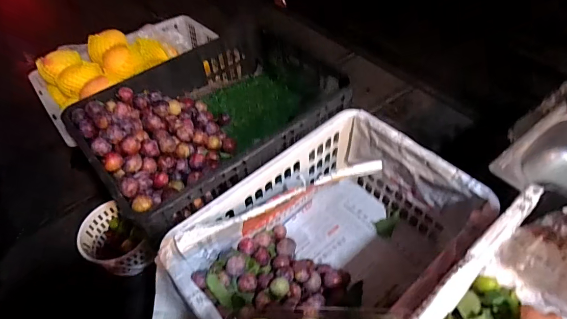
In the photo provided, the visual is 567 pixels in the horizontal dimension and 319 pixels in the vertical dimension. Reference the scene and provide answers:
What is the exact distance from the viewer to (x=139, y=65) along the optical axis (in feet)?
3.022

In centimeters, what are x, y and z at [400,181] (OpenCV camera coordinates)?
(23.2, 4.3, 70.4)

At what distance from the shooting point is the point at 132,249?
890 mm

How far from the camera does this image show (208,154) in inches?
28.19

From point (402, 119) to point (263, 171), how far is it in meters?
0.827

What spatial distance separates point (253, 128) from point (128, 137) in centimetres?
28.8

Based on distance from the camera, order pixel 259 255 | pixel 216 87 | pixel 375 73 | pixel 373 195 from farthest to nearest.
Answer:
pixel 375 73 > pixel 216 87 > pixel 373 195 > pixel 259 255

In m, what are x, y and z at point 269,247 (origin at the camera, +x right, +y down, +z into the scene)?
(-0.028, 0.176, 0.702)

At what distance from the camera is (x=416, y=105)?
1347 millimetres

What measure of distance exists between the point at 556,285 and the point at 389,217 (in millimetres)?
298

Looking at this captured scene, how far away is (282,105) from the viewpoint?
2.846 ft

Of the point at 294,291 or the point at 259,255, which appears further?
the point at 259,255

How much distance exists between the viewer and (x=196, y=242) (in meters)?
0.533

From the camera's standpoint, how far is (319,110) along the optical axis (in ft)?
2.226

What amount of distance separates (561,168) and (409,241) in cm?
51.1

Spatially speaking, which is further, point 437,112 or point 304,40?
point 304,40

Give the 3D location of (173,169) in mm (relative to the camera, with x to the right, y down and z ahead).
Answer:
(-209, 20, 669)

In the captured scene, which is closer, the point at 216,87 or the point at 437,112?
the point at 216,87

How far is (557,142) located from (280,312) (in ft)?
2.784

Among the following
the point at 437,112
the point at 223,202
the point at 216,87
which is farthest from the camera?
the point at 437,112

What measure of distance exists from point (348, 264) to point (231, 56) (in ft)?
1.885

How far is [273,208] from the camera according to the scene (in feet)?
1.925

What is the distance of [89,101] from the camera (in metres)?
0.680
